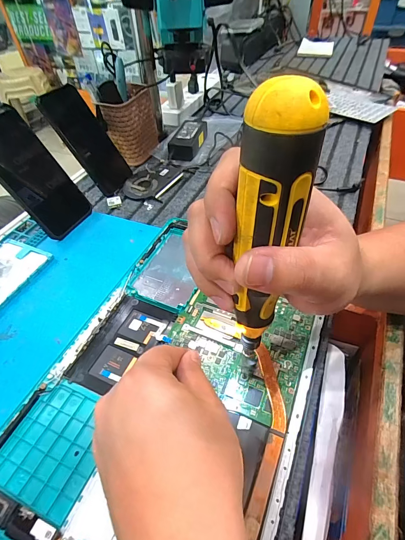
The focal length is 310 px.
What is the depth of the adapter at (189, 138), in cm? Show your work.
Edges: (198, 119), (174, 161)
True span across the view ≈ 9.2 cm
Span in the image = √((198 − 174)² + (161 − 119)²) = 48 px
Depth = focal length × true span ÷ span in the image = 310 × 9.2 ÷ 48 = 59.4 cm
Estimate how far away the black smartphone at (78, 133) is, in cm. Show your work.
Edges: (50, 90), (122, 186)
True span across the view ≈ 18.7 cm
Span in the image = √((122 − 50)² + (186 − 90)²) = 120 px
Depth = focal length × true span ÷ span in the image = 310 × 18.7 ÷ 120 = 48.3 cm
